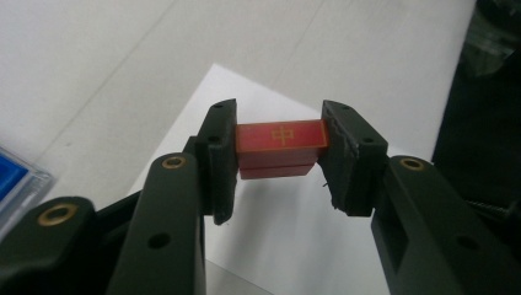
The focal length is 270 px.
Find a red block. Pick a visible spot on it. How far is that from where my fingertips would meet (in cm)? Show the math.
Where the fingertips would meet: pixel (272, 136), depth ≈ 10.8 cm
Red block: pixel (280, 146), depth ≈ 10.0 cm
Forward = object depth − fingertip depth = 10.0 − 10.8 = -0.8 cm
Right of the fingertips ≈ 0.3 cm
Down from the fingertips ≈ 0.4 cm
Straight-line distance = √(forward² + right² + down²) = √((-0.8)² + 0.3² + 0.4²) = 0.9 cm
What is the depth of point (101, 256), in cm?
6.3
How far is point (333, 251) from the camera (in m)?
0.141
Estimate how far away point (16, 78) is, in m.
0.160
